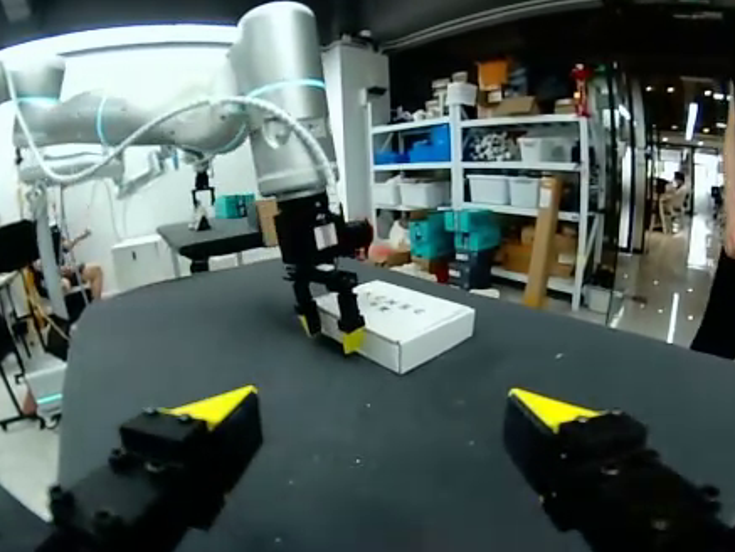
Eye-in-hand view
**Does the surface at <120, 224> or the surface at <301, 529> sit farther from the camera?**
the surface at <120, 224>

**Report the depth value at the surface at <643, 130>. Give it in m. Round it.**
3.2 m

**Depth to the surface at <364, 170>, please. Give it in m. Round it.**
3.9 m

**What is the depth value of the surface at <407, 174>? Give it in m. Round it.**
3.7 m

